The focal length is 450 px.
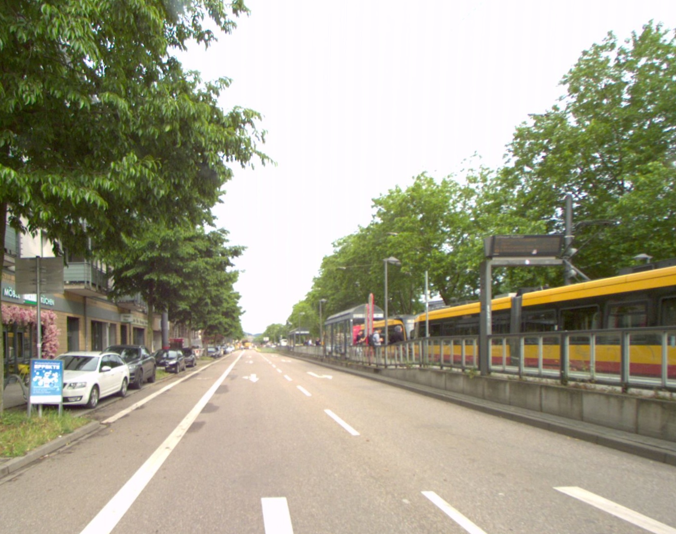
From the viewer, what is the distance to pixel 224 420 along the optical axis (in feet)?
30.9

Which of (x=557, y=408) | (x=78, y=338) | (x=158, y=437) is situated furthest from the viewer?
(x=78, y=338)

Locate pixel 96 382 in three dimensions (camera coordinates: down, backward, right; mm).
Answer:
(2938, -10553, -6377)

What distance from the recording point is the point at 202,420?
376 inches

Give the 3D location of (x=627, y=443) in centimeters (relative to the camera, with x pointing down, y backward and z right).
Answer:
(249, -677, 390)

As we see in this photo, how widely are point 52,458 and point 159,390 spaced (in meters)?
10.6

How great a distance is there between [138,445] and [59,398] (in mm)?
2365

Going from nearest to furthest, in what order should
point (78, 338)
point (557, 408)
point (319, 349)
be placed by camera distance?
point (557, 408) → point (78, 338) → point (319, 349)

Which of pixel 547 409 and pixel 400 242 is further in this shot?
pixel 400 242

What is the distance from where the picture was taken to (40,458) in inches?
218

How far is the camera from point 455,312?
26.2m

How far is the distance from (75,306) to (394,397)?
16.8 m

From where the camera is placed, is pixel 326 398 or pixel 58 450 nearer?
pixel 58 450

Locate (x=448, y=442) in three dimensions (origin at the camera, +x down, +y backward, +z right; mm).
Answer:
(2850, -7361, 1749)

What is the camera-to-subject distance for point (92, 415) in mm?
10083

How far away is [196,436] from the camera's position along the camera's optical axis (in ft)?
25.1

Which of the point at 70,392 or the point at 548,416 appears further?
the point at 70,392

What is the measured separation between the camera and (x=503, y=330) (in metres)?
21.6

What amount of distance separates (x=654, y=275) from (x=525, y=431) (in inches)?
341

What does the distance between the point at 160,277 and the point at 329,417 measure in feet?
44.4

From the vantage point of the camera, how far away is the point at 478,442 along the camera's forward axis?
7.31 m

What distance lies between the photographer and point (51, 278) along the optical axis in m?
8.17

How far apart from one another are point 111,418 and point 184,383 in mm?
9307
